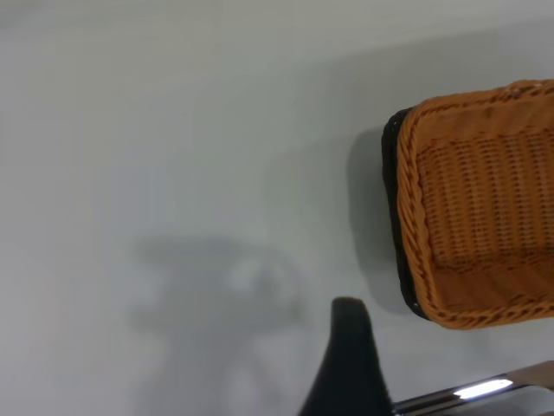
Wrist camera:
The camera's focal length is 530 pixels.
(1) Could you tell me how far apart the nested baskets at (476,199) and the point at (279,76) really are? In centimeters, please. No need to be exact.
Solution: My estimate is 25 centimetres.
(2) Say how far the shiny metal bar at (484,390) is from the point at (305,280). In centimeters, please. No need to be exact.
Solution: Somewhere around 23 centimetres.
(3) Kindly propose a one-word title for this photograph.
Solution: Basketry
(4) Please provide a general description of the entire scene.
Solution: An orange-brown woven basket, with a black rim visible beneath it, rests at the right of a pale grey surface and is partly cut off by the edge of the image. A dark gripper finger enters from the bottom, near a shiny bar in the lower right corner. Soft shadows fall across the otherwise bare surface.
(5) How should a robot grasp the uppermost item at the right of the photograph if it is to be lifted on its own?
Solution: It should gently pinch only the upper rim and lift straight up, leaving the black piece beneath undisturbed.
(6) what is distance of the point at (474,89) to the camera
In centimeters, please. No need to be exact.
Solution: Depth: 60 centimetres.
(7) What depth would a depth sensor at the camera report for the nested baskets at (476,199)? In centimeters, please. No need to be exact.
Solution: 55 centimetres from the camera.
